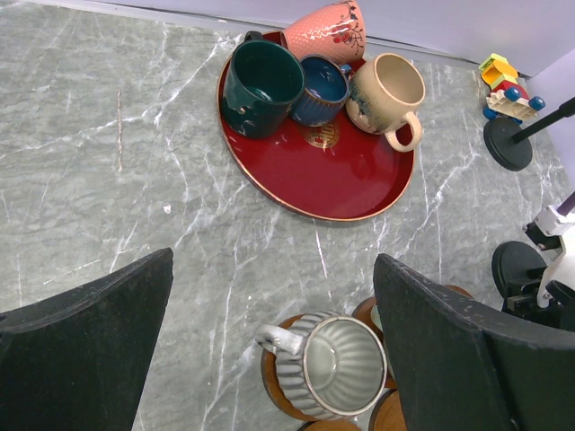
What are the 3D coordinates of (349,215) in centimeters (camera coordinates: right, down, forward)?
(8.4, -0.4, 47.2)

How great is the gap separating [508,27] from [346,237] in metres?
0.56

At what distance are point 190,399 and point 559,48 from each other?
0.93m

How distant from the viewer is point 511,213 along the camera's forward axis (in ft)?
1.99

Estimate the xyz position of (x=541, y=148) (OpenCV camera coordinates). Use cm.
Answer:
(51.9, -14.1, 70.8)

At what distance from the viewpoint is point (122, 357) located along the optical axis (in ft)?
0.34

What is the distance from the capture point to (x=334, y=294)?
17.04 inches

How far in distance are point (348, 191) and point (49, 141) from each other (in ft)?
1.18

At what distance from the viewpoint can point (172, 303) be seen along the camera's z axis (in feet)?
1.19

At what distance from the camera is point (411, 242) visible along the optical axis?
50.3cm

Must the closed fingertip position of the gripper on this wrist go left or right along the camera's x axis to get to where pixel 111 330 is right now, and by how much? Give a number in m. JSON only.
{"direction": "left", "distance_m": 0.043}

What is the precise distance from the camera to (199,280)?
380mm

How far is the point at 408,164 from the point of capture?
0.52 meters

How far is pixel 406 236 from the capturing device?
504 millimetres

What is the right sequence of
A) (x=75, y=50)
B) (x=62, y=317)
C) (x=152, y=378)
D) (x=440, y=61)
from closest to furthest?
(x=62, y=317) → (x=152, y=378) → (x=75, y=50) → (x=440, y=61)

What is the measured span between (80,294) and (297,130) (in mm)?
426

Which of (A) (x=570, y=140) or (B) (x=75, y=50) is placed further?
(A) (x=570, y=140)

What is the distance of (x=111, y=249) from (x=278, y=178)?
0.21m

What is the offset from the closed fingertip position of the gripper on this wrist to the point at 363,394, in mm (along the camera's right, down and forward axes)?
(80, 153, 187)

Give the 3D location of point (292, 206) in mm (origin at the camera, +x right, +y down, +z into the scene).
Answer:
(7, -13, 431)

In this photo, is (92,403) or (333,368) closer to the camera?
(92,403)

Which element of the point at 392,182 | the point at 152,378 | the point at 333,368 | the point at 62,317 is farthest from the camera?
the point at 392,182

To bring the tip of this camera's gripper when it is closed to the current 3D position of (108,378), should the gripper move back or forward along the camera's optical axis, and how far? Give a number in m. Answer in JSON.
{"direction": "back", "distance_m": 0.052}

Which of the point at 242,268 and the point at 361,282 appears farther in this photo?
the point at 361,282

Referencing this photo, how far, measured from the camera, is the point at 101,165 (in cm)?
38.2

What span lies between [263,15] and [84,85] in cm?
29.5

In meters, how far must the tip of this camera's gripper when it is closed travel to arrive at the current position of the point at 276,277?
0.27
